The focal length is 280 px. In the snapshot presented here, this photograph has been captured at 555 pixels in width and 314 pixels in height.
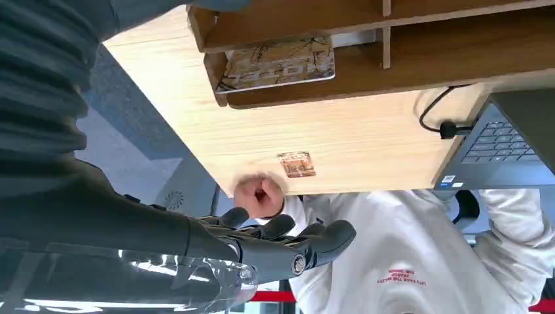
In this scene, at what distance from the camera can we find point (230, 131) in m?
0.43

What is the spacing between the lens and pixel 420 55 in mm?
161

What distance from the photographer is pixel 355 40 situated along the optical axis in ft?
0.57

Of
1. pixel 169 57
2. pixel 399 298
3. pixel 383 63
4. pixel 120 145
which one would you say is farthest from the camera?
pixel 120 145

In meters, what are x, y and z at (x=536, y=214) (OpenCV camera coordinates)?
(0.620, 0.134, 0.673)

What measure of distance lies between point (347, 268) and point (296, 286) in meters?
0.16

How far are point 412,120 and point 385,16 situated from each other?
0.28m

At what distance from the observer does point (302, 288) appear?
79.8cm

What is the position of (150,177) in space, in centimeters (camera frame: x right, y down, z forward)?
(-98.5, 14.3, 217.7)

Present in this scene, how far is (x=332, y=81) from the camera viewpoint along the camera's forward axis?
0.17 m

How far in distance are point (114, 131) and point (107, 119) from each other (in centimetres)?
10.9

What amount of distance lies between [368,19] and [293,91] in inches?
2.11

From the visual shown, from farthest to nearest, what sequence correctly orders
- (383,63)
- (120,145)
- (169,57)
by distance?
(120,145) > (169,57) > (383,63)

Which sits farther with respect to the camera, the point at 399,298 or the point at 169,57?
the point at 399,298

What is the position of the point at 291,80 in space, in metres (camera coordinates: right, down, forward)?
(0.006, -0.034, 0.122)

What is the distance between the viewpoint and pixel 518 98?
1.057ft

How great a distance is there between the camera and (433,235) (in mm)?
796

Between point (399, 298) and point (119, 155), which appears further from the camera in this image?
point (119, 155)

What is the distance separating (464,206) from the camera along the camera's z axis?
2.914 ft

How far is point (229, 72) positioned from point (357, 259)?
2.528ft

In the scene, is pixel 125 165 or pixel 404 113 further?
pixel 125 165

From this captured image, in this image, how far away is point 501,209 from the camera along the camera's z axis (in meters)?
0.70

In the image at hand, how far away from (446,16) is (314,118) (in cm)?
25.7
